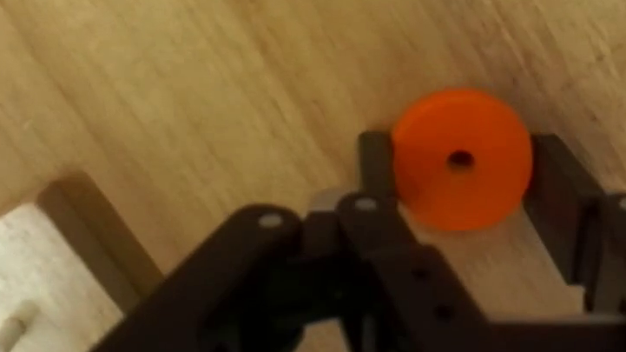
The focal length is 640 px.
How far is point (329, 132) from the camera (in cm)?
16.5
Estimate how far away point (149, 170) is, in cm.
16.6
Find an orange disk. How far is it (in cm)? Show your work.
Location: (461, 134)
Endpoints: (458, 90), (466, 229)
Apparent span = √((466 - 458)² + (229 - 90)²) = 139 px
True span ≈ 3.4 cm
Depth = focal length · true span / apparent span = 640 · 3.4 / 139 = 15.7 cm
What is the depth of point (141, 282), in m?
0.17
